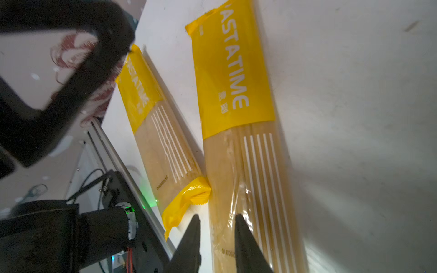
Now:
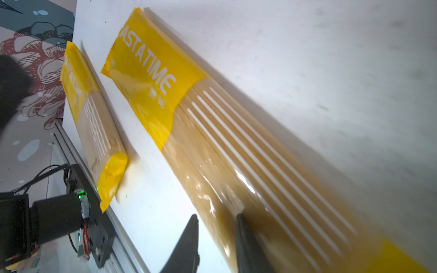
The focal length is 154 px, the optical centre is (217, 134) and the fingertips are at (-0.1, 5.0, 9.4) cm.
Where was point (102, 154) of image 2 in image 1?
[178, 174]
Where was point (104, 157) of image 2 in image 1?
[182, 179]
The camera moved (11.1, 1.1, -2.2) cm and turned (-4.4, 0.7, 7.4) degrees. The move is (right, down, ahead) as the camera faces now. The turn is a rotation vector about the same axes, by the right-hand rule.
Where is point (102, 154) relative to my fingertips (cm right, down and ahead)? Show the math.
Same point in image 1: (178, 174)
Lens distortion: small
Without the rotation = (178, 174) rotated by (4.4, -0.7, -7.4) degrees = (181, 166)
Parallax in x = 181 - 102 = 79 px
Pixels from centre = 181 - 217 = -36 px
Depth = (focal length · move right - pixels from centre · move ahead) / parallax = (154 · 11.1 - (-36) · (-2.2)) / 79 = (1709.4 - 79.2) / 79 = 1630.2 / 79 = 20.6 cm
Right of the camera ≈ -15.5 cm
Down from the camera ≈ 2.5 cm
Offset = (right, down, depth) - fingertips = (-15.5, 2.5, 20.6) - (-0.1, 5.0, 9.4) = (-15.4, -2.5, 11.2) cm
Between the fingers? no
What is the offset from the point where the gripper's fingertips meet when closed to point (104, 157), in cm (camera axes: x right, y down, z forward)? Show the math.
Same point in image 1: (182, 179)
Lens distortion: small
Without the rotation = (182, 179) rotated by (4.4, -0.7, -7.4) degrees = (186, 171)
Parallax in x = 186 - 104 = 82 px
Pixels from centre = 186 - 217 = -31 px
Depth = (focal length · move right - pixels from centre · move ahead) / parallax = (154 · 11.1 - (-31) · (-2.2)) / 82 = (1709.4 - 68.2) / 82 = 1641.2 / 82 = 20.0 cm
Right of the camera ≈ -14.8 cm
Down from the camera ≈ 2.8 cm
Offset = (right, down, depth) - fingertips = (-14.8, 2.8, 20.0) - (-0.1, 5.0, 9.4) = (-14.7, -2.2, 10.6) cm
Between the fingers? no
